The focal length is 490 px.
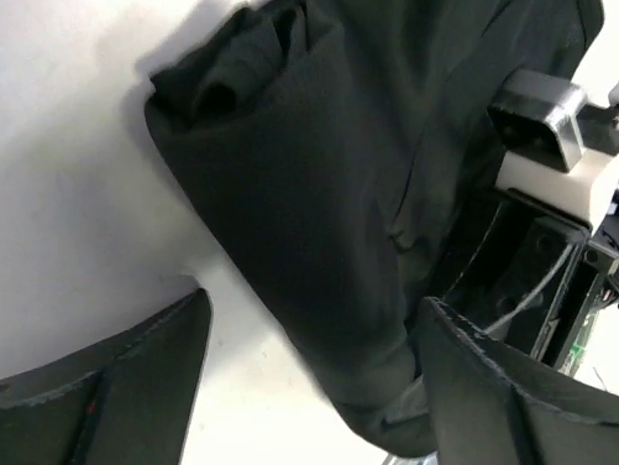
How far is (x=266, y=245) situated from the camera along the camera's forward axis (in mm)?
142

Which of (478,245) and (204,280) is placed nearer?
(204,280)

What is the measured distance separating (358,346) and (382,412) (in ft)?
0.198

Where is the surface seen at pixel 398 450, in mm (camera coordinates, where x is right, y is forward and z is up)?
(49, 262, -121)

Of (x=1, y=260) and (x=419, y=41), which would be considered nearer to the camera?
(x=1, y=260)

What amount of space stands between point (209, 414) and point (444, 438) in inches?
3.90

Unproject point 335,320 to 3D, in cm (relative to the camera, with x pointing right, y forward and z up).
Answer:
(0.9, 17.2, -3.2)

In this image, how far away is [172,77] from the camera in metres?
0.116

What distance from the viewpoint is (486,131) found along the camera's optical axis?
0.767 feet

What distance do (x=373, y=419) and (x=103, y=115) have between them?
181 mm

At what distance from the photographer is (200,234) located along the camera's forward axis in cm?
14.4

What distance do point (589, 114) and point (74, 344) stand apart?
0.716 feet

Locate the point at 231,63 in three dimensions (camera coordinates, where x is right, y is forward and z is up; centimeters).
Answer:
(-1.9, 11.8, 4.0)

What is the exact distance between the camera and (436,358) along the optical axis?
0.120 meters

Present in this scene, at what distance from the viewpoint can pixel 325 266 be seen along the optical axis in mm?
154

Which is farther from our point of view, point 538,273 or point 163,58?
point 538,273

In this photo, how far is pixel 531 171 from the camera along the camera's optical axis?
0.736 ft

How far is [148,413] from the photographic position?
0.336ft

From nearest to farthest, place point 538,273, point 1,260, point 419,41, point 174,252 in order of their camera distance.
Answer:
point 1,260 < point 174,252 < point 419,41 < point 538,273

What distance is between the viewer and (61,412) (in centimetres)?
7.1

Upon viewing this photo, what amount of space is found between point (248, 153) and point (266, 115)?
11 mm

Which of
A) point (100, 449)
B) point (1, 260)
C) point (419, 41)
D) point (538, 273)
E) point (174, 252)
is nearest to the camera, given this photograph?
point (100, 449)

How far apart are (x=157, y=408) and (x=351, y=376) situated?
108 millimetres
